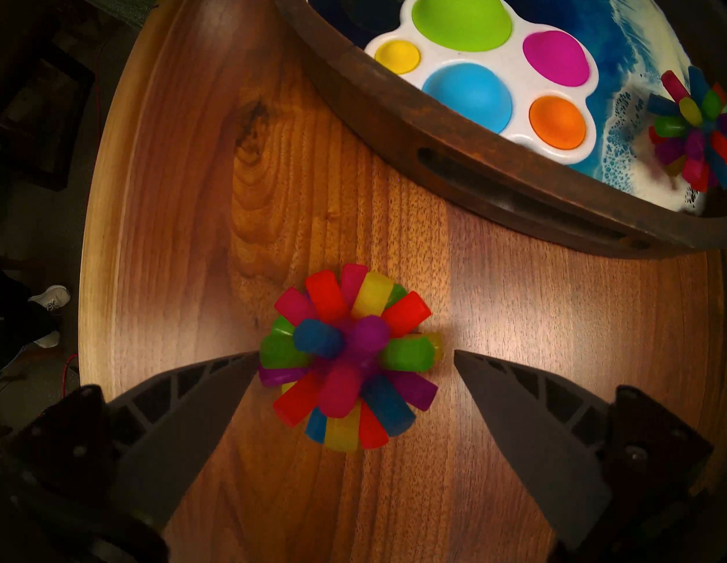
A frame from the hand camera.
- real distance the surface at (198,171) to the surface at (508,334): 211 millimetres
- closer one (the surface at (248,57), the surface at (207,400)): the surface at (207,400)
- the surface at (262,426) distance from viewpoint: 156 millimetres
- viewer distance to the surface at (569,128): 129 millimetres
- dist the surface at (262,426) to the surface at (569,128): 235 millimetres
